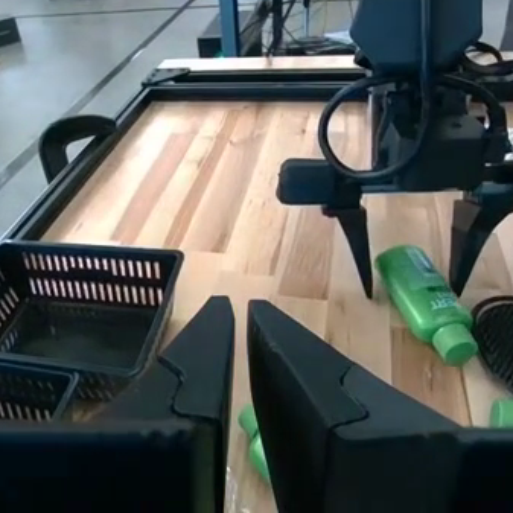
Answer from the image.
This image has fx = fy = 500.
(1) If you cut the photo in half but wanted to keep the green bottle at <437, 317>, which half would you throw away, left or right?
Solution: left
(2) Which side of the black basket at <58, 305> would you tap to send it away from the middle of the picture, left or right?
Solution: right
